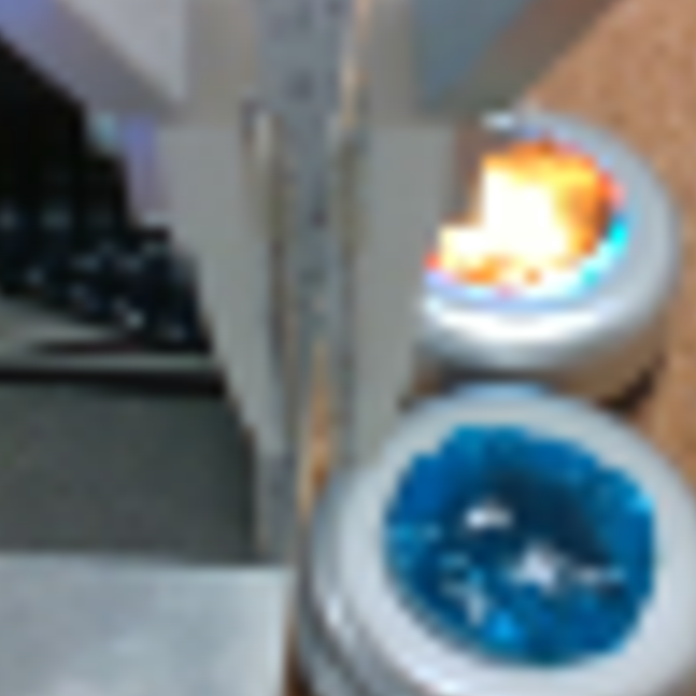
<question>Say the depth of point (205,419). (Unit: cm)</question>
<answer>186.1 centimetres.</answer>
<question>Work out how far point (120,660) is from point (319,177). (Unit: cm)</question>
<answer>54.8 centimetres.</answer>
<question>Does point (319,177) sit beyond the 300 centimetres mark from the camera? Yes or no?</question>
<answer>No.</answer>
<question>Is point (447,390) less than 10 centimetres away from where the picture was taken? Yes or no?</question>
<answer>No.</answer>
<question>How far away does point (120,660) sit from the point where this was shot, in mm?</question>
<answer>740 millimetres.</answer>
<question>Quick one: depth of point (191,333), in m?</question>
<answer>1.828 metres.</answer>
